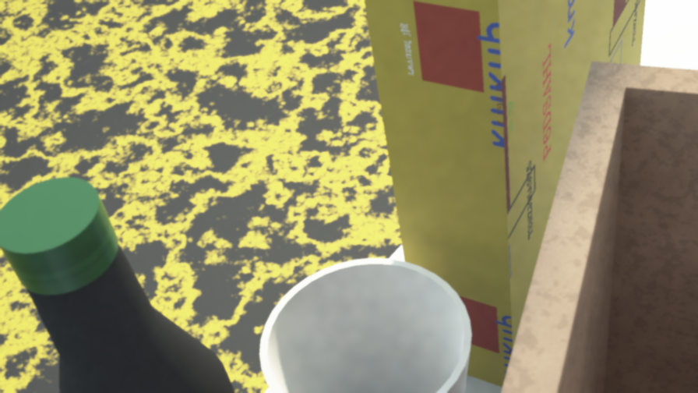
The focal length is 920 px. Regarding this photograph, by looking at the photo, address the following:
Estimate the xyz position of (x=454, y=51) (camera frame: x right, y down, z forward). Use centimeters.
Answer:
(3.8, -5.2, 33.3)

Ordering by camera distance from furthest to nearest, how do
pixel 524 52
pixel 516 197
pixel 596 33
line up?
pixel 596 33 > pixel 516 197 > pixel 524 52

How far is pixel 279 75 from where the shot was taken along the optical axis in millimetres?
2227

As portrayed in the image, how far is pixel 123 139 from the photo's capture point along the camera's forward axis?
213.0cm

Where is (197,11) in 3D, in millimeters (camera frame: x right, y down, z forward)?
(-410, -501, 2503)

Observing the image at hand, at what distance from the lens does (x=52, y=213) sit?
0.256 m

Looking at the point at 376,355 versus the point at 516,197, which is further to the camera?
the point at 376,355

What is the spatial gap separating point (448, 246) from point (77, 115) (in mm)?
1959

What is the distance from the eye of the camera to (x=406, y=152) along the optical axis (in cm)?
38.3

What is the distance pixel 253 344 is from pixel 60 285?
4.607ft

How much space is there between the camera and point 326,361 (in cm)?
43.1

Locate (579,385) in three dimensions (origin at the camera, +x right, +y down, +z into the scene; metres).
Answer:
(0.065, 0.053, 0.261)

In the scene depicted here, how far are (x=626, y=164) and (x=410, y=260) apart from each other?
0.503 ft

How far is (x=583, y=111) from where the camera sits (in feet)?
0.890

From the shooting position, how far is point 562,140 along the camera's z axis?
1.398 feet

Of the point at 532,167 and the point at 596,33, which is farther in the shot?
the point at 596,33

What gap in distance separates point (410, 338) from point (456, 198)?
79 mm

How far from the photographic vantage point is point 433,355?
42.3cm

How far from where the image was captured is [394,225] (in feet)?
5.902

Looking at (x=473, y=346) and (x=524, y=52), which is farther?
(x=473, y=346)

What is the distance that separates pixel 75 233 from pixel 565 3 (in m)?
0.226

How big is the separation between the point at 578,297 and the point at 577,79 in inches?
8.78

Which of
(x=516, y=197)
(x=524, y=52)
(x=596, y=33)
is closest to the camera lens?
(x=524, y=52)
